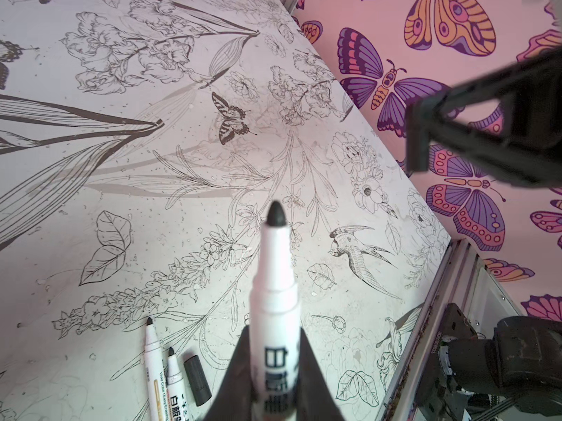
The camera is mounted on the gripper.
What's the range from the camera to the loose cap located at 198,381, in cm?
20.7
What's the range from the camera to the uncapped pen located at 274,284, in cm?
5.9
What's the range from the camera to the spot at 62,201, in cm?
21.1
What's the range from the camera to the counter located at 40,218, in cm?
19.9
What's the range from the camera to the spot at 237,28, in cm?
46.1
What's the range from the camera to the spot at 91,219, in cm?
21.8
